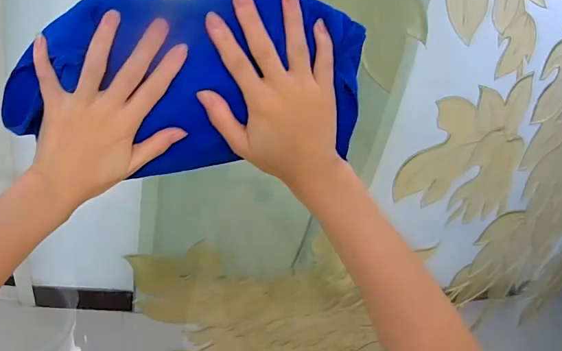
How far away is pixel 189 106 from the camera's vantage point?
1.068 ft

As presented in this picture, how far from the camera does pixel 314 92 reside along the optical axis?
33.9cm

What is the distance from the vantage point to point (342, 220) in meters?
0.338

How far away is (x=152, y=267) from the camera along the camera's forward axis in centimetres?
137.0

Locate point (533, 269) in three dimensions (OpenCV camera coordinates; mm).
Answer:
(463, 155, 649)

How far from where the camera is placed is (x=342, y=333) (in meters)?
0.589

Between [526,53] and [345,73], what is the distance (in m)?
0.239

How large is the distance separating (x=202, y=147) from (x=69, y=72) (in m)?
0.123

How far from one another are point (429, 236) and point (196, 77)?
348mm

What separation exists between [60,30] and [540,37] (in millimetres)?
475

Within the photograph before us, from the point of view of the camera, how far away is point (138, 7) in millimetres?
276

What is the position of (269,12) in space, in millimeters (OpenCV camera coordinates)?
(-5, -123, 304)

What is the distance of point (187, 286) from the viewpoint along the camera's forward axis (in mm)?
1373

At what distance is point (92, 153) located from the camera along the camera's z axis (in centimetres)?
30.2

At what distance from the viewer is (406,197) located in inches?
18.40

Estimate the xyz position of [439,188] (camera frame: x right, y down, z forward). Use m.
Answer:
(0.187, 0.013, 0.472)
